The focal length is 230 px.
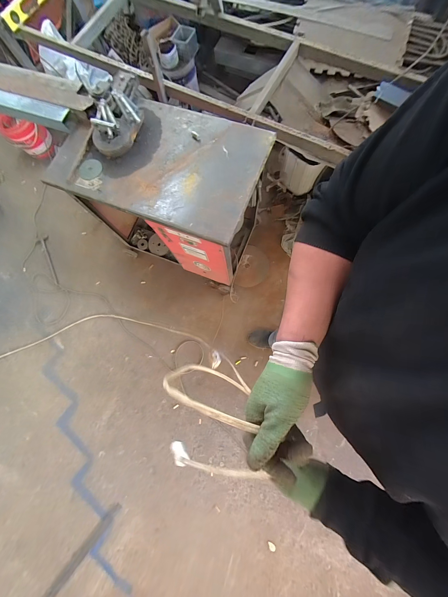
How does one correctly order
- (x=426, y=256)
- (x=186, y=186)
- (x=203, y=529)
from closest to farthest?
(x=426, y=256)
(x=186, y=186)
(x=203, y=529)

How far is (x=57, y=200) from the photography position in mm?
1555

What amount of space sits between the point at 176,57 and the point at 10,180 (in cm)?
135.1

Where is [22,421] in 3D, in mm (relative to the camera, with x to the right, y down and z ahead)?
(-1143, 696, 1327)

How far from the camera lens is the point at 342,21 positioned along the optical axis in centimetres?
119.3

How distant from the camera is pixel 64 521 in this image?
3.865 ft

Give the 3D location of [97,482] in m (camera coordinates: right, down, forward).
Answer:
(-0.654, 0.954, 1.213)

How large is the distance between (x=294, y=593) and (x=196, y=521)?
535 millimetres

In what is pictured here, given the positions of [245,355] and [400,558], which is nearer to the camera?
[400,558]

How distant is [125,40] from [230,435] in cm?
253.9

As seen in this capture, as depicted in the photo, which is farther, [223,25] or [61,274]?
[61,274]

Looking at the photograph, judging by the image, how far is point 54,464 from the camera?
1253mm

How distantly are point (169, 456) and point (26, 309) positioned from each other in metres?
1.214

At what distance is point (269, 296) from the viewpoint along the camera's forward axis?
1404 millimetres

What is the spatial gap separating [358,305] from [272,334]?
1.033 meters

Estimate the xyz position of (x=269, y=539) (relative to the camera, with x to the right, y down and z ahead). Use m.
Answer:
(0.220, 1.167, 1.133)

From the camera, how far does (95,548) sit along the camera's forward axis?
3.768 ft

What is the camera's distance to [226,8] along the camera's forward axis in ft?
4.051

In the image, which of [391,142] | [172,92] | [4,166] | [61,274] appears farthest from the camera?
[4,166]

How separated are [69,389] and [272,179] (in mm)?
1741

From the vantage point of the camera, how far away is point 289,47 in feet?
3.427

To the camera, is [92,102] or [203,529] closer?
[92,102]

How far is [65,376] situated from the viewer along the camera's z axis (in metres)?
1.363
